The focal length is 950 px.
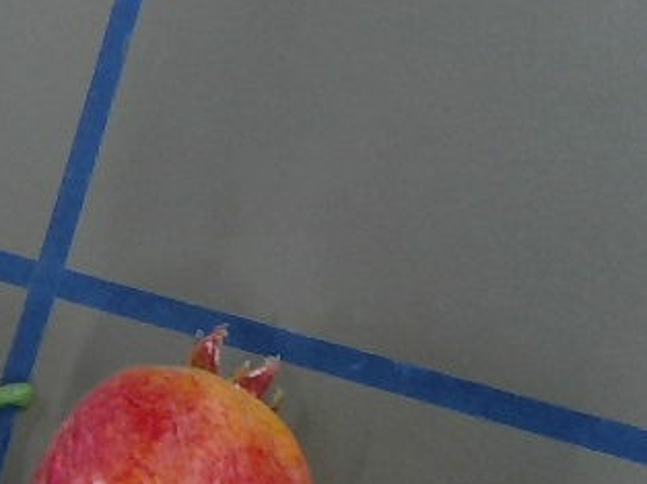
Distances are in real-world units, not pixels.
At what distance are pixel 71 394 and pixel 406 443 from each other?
11.2 cm

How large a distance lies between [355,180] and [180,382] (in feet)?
0.304

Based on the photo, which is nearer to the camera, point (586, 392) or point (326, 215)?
point (586, 392)

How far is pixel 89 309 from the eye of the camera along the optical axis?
321 mm

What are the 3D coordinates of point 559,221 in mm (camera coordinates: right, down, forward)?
(74, -7, 298)

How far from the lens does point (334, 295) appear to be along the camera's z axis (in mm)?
308

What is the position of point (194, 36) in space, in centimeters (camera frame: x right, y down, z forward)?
(-4.5, -7.2, 32.9)

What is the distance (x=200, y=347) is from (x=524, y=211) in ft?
0.370

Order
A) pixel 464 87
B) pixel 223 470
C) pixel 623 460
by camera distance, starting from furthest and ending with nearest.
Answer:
pixel 464 87 > pixel 623 460 > pixel 223 470

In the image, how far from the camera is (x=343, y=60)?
31.8 cm

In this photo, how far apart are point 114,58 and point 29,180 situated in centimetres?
5.2

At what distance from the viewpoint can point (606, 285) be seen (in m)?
0.293

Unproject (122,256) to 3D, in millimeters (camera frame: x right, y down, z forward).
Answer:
(-68, 5, 322)

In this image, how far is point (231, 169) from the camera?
0.320 metres

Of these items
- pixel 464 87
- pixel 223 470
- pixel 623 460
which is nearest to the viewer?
pixel 223 470

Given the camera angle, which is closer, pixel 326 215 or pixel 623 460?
pixel 623 460

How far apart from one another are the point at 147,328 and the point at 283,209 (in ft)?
0.196

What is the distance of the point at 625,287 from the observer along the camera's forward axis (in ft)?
0.958

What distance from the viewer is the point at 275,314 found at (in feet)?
1.017

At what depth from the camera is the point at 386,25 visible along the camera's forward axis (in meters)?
0.317

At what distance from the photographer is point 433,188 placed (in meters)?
0.307

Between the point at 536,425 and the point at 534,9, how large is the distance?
13.4 centimetres

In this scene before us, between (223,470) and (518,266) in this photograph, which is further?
(518,266)
